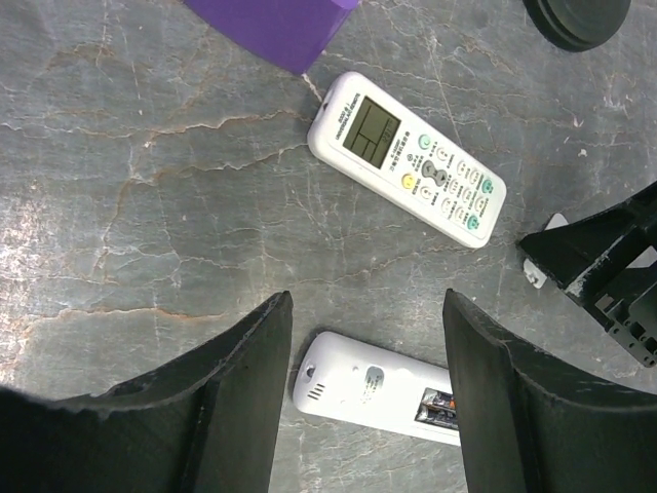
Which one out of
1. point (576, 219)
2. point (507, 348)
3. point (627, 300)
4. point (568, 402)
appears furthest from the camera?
point (576, 219)

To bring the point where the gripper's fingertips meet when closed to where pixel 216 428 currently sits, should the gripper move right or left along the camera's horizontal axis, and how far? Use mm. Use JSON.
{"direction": "left", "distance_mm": 33}

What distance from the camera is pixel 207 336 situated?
23.0 cm

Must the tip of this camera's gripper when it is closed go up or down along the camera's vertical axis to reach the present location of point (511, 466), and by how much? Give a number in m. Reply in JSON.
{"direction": "down", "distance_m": 0.021}

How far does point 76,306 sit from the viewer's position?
20.7 cm

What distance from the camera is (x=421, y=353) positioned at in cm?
28.4

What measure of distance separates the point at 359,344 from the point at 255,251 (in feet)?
0.259

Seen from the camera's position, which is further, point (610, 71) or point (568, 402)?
point (610, 71)

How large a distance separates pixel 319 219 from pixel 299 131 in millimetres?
48

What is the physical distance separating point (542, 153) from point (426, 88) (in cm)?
11.2

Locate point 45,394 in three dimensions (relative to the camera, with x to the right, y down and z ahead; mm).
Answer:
(-123, 65, 205)

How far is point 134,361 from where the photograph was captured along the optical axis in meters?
0.218

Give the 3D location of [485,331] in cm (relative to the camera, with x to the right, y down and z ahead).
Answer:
(3.8, 2.1, 10.4)

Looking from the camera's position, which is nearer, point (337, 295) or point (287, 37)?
point (287, 37)

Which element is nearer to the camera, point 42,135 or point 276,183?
point 42,135

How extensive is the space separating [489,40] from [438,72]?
5.0 centimetres

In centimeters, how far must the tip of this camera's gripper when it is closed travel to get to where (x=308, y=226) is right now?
10.5

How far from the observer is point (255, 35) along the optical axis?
21.3cm

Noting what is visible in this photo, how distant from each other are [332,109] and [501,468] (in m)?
0.184

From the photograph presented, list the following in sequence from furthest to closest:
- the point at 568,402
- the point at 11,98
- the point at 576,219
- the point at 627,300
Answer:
the point at 576,219 > the point at 627,300 > the point at 11,98 > the point at 568,402

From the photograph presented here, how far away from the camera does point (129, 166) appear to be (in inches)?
8.29

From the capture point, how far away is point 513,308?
315 millimetres

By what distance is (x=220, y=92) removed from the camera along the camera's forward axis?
223 millimetres

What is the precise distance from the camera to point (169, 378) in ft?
0.273

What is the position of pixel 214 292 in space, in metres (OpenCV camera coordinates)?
(-0.057, 0.023, 0.230)

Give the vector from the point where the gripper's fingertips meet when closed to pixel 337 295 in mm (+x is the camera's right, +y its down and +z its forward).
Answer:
(-8, 8, 108)

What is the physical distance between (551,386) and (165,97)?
205mm
